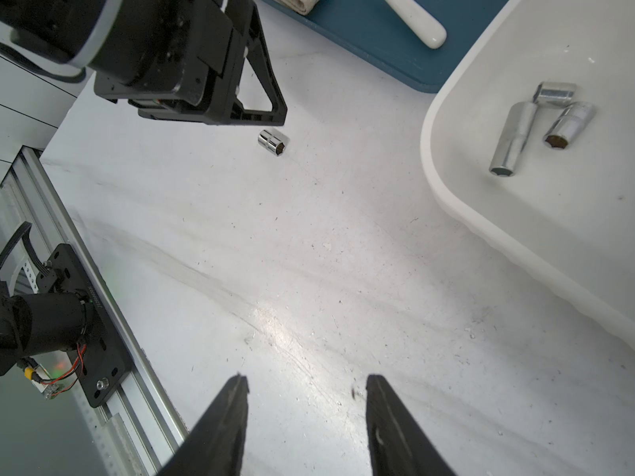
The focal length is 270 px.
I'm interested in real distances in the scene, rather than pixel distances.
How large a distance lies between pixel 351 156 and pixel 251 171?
4.24 inches

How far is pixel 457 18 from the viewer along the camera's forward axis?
0.237 metres

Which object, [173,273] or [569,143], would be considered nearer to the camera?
[569,143]

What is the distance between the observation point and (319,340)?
23.7 centimetres

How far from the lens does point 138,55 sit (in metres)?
0.121

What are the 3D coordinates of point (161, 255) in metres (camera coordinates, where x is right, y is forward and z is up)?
(-0.182, 0.304, -0.019)

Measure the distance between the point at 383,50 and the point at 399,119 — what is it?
0.068 metres

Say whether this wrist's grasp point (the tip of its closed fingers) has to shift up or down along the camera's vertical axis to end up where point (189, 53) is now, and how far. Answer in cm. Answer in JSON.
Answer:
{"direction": "up", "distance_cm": 13.0}

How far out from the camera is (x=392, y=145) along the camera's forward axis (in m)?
0.240

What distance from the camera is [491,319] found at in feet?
0.660

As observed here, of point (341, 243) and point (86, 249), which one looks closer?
point (341, 243)

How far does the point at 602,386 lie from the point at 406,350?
4.69 inches

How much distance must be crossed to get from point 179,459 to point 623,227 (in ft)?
0.887

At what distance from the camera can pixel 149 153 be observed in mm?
332

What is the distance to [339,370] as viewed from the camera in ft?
0.749

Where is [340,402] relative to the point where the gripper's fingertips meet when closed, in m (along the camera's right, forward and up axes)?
(0.022, 0.130, -0.078)

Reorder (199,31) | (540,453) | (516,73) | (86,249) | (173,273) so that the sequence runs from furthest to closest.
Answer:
(86,249) → (173,273) → (516,73) → (540,453) → (199,31)

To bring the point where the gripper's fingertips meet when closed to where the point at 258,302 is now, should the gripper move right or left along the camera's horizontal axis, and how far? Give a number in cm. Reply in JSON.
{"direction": "left", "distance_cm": 5.5}

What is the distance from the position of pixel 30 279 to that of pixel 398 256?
1.627ft

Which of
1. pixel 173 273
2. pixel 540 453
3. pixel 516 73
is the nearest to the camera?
pixel 540 453

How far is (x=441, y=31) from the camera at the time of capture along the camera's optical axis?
0.230 m

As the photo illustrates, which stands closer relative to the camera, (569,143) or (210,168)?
(569,143)

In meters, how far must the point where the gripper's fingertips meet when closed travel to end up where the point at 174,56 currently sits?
0.148

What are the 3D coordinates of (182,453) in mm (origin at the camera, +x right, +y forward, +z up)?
(-32, 61, -47)

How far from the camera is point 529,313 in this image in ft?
0.639

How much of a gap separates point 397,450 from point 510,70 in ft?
0.861

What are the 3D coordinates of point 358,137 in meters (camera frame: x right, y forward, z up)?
(0.037, 0.250, 0.087)
